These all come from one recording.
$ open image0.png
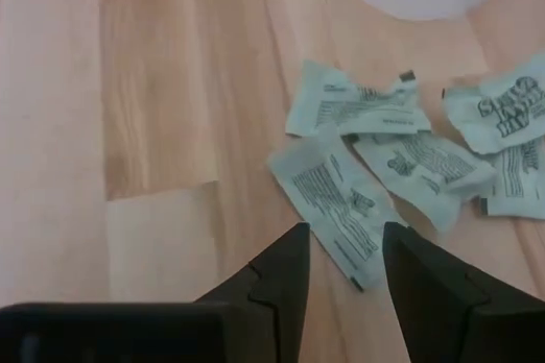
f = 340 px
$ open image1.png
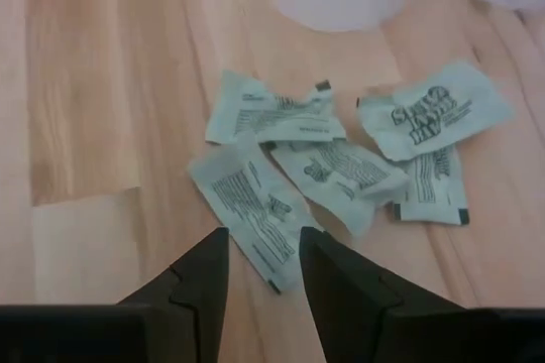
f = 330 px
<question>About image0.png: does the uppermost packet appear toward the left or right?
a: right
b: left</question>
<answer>a</answer>
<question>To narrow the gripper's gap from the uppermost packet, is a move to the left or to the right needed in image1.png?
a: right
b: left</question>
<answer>a</answer>
